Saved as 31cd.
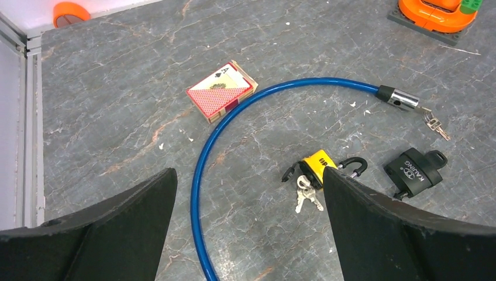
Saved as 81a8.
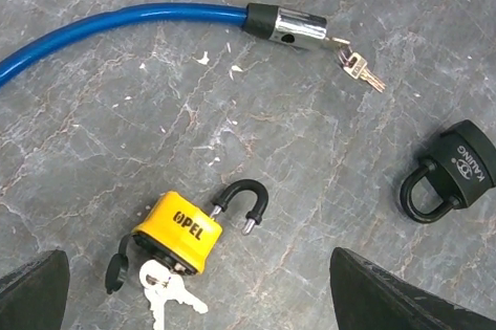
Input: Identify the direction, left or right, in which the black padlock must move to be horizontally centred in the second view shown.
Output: left
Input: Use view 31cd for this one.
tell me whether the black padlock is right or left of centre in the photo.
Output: right
